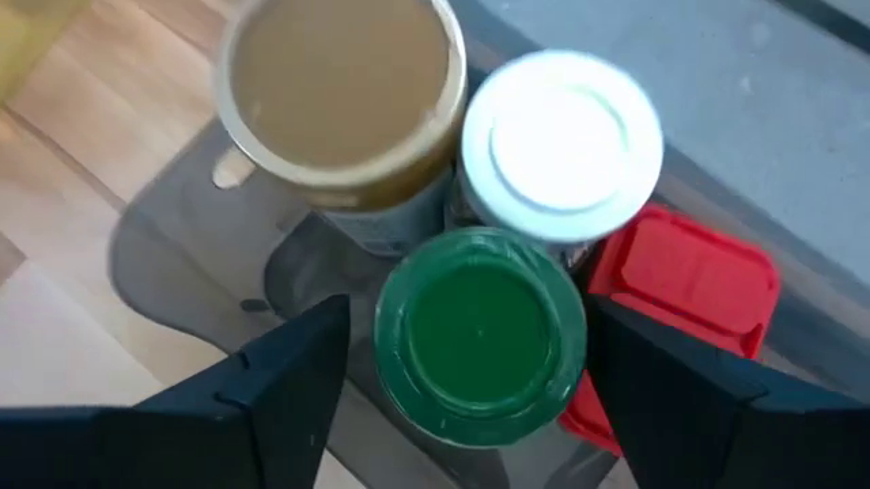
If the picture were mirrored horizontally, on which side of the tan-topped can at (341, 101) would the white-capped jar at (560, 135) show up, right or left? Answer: Left
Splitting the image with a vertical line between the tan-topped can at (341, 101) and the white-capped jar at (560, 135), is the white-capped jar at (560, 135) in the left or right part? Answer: Right
